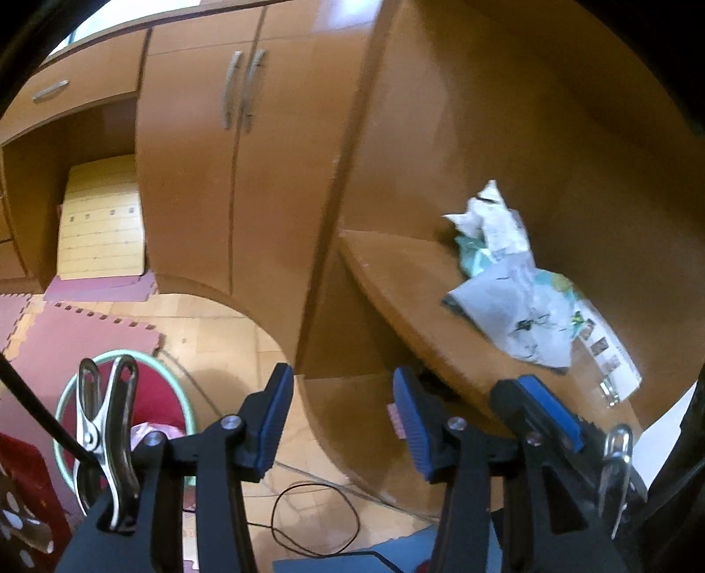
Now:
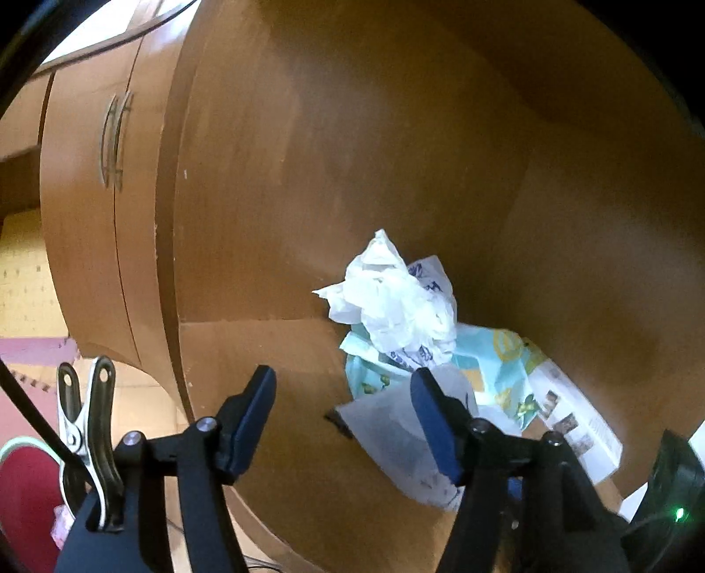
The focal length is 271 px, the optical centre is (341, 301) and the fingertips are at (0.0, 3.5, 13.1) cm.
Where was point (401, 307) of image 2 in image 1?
[504, 224]
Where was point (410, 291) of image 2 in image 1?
[508, 218]
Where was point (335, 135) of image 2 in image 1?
[464, 120]
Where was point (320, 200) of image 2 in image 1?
[450, 160]
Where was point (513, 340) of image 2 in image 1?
[564, 281]
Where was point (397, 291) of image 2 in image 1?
[501, 215]
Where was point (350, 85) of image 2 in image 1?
[476, 90]
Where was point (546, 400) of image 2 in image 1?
[586, 325]
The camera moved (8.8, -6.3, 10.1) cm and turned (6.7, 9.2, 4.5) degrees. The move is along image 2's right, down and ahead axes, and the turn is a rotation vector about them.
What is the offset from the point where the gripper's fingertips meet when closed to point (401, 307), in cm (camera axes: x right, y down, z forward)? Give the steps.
Match in image 1: (504, 224)
Lens distortion: too large to triangulate
Depth by eye ~ 17.1 cm
Right of the camera = (x - centre x) * depth / focal length = (401 - 341) * 17.1 / 271 = 3.8 cm
Down from the camera = (y - centre y) * depth / focal length = (307 - 301) * 17.1 / 271 = 0.4 cm
Offset = (right, down, depth) - fingertips = (3.8, 0.4, 17.1) - (0.0, 3.5, 13.1) = (3.8, -3.1, 4.0) cm
Would the fingertips close on that exact spot? no
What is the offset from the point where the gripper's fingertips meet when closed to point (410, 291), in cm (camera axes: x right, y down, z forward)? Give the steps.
Match in image 1: (508, 218)
Lens distortion: too large to triangulate
Depth by eye ~ 17.7 cm
Right of the camera = (x - centre x) * depth / focal length = (410 - 341) * 17.7 / 271 = 4.5 cm
Down from the camera = (y - centre y) * depth / focal length = (291 - 301) * 17.7 / 271 = -0.7 cm
Offset = (right, down, depth) - fingertips = (4.5, -0.7, 17.7) - (0.0, 3.5, 13.1) = (4.5, -4.2, 4.6) cm
Would the fingertips close on that exact spot? no
